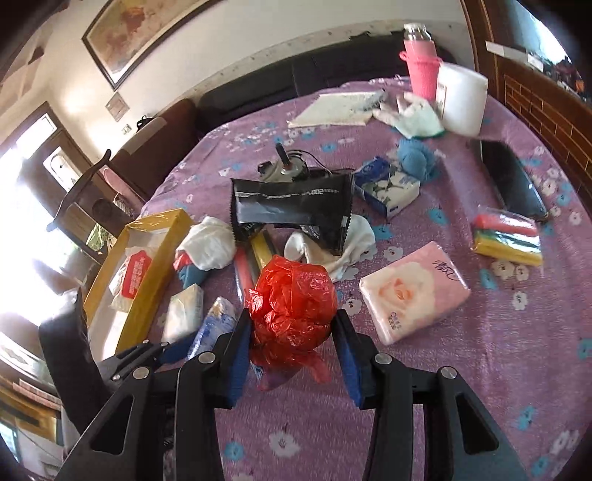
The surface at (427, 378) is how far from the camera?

About 0.066 meters.

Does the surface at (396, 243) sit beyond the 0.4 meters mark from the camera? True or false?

false

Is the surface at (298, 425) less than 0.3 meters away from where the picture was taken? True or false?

true

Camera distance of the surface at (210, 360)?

I'd say 0.073 meters.

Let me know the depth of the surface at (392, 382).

0.062 meters from the camera.

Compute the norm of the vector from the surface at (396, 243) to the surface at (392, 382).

My estimate is 0.164 meters.

